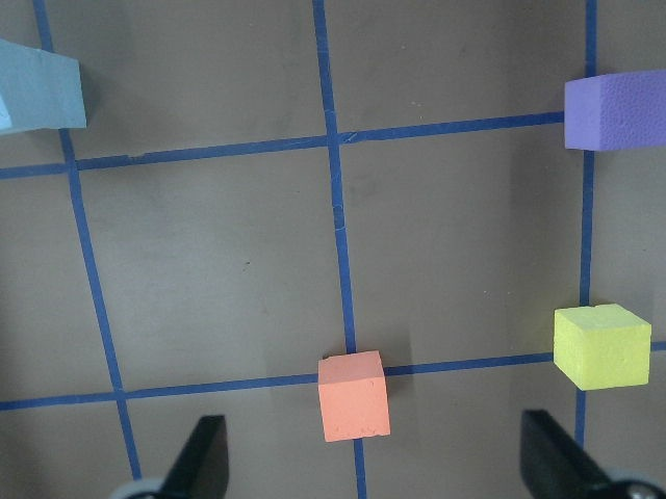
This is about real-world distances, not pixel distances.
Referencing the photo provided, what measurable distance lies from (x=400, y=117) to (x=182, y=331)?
298 millimetres

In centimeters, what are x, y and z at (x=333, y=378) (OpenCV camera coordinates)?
(-0.2, 11.9, 44.6)

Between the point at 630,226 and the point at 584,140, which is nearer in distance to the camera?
the point at 584,140

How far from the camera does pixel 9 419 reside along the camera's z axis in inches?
20.08

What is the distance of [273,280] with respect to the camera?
47.7cm

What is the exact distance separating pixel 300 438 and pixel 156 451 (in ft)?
0.51

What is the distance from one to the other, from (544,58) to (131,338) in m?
0.48

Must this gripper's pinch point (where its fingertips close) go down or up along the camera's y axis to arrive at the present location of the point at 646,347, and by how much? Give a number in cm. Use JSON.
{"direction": "down", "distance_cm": 3.0}

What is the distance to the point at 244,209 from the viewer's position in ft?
1.51

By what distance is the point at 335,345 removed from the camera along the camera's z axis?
0.49 metres

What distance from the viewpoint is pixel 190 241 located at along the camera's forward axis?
1.535 ft

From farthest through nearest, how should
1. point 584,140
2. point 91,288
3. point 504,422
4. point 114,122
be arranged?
point 504,422
point 91,288
point 114,122
point 584,140

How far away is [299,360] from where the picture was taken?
49.7 cm

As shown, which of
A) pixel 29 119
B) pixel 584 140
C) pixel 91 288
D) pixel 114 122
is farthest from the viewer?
pixel 91 288

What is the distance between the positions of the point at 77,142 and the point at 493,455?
0.53 metres

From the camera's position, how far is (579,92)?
41.5cm

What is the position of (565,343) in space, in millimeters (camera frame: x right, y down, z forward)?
(222, 91, 466)

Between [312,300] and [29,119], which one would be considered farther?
[312,300]

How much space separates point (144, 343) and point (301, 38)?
33.2 cm

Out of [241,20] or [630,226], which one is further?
[630,226]

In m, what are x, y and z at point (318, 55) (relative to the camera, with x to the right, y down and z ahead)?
(-0.014, -0.173, 0.430)

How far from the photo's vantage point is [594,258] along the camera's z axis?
1.556ft

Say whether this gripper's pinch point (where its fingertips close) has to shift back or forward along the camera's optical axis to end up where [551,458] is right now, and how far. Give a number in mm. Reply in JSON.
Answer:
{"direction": "back", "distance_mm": 36}

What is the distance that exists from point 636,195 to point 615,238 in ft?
0.14

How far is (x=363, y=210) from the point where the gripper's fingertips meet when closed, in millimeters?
317

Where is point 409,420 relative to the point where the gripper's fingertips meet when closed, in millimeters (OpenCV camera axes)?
(67, 124, 352)

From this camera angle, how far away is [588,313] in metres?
0.46
